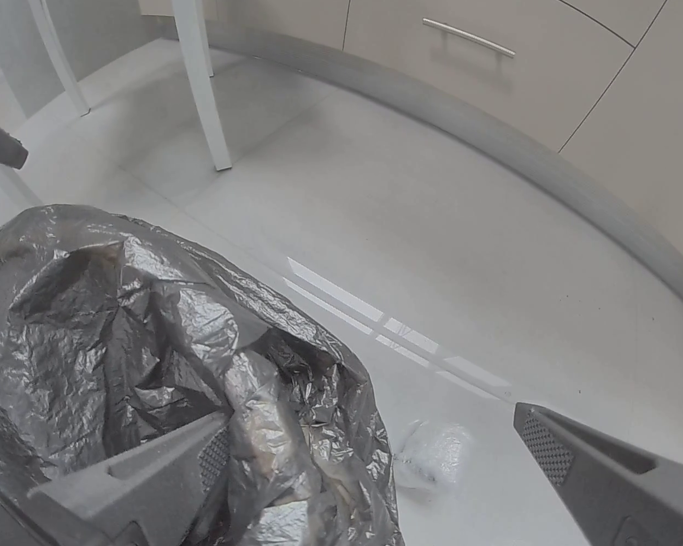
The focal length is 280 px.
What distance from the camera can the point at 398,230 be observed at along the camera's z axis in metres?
0.41

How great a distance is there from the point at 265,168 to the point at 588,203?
2.108 ft

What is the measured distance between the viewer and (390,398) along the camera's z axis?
0.31 m

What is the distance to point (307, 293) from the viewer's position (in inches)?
14.04

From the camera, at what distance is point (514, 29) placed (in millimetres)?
286

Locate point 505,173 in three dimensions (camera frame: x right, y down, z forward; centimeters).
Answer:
(33.8, -20.7, 51.0)

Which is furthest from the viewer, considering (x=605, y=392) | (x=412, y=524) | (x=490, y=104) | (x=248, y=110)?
(x=248, y=110)

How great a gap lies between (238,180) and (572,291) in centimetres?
59.3

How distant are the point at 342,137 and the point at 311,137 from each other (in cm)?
5.8

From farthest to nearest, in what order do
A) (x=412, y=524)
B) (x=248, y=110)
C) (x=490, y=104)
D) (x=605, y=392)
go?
(x=248, y=110)
(x=490, y=104)
(x=605, y=392)
(x=412, y=524)

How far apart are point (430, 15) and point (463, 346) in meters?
0.51

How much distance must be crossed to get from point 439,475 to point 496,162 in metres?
0.58

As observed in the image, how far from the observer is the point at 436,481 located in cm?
22.0

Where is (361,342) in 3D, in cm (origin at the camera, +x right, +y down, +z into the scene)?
(2.3, 8.3, 33.4)

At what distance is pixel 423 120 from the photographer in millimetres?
560

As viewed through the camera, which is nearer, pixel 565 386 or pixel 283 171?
pixel 565 386

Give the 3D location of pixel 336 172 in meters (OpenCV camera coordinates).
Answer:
(-0.010, -0.168, 0.459)

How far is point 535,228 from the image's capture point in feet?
1.47

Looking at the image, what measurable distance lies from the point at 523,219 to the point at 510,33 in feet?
1.05

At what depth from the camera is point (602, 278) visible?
41.2 centimetres

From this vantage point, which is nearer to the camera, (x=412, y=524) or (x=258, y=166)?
(x=412, y=524)

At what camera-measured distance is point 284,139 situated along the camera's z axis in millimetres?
489

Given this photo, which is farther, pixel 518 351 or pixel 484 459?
pixel 518 351
